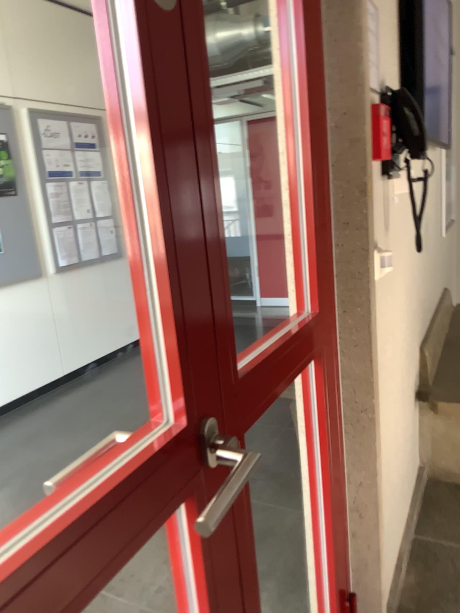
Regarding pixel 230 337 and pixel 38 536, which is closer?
pixel 38 536

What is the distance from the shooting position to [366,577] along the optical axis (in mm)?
1399

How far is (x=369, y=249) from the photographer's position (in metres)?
1.25

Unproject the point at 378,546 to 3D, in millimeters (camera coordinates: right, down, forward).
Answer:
(413, 675, 1420)

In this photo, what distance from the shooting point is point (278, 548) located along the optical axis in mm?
1979

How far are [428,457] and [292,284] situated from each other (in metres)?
1.60

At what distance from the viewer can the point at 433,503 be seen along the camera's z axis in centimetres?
217

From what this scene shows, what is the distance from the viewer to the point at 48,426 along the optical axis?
10.7 ft

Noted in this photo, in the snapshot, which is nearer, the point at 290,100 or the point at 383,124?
the point at 290,100

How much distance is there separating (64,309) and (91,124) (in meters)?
1.56

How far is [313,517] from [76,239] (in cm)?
337

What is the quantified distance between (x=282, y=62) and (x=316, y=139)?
17 cm

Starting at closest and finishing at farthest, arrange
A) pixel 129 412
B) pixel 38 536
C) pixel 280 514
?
1. pixel 38 536
2. pixel 280 514
3. pixel 129 412

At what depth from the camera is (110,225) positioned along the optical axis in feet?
15.0

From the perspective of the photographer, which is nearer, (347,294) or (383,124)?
(347,294)

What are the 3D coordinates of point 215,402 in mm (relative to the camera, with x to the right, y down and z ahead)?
(-21, 136, 705)

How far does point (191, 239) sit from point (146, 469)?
0.28 meters

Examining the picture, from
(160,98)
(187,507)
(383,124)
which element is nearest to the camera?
(160,98)

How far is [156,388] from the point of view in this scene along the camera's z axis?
0.65 metres

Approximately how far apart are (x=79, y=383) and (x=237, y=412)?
3574mm

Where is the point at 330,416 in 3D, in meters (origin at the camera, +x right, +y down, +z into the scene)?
(0.24, 0.27, 1.23)

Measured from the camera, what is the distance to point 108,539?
50cm

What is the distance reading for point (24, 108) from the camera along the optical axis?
3.62m
